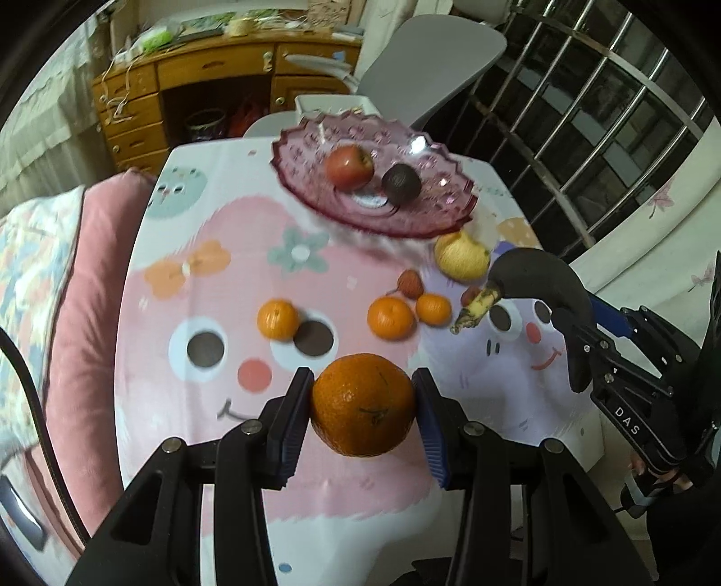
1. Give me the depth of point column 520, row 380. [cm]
30.6 centimetres.
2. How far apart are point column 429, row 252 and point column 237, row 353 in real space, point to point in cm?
26.6 centimetres.
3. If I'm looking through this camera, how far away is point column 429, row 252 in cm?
35.9 centimetres.
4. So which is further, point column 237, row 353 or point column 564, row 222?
Point column 564, row 222.
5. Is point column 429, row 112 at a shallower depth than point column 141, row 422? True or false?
False.
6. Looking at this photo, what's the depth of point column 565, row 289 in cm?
14.4 centimetres.
